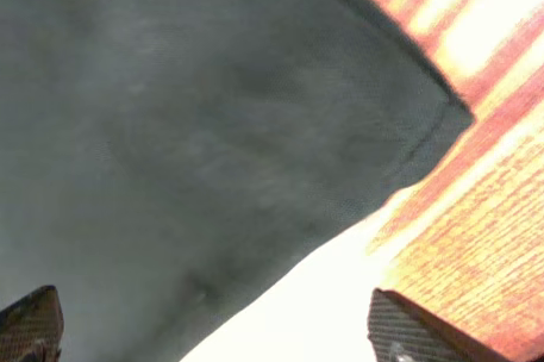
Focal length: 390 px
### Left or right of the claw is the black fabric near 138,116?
left

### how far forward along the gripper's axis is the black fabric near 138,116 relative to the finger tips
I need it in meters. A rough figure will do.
0.06 meters

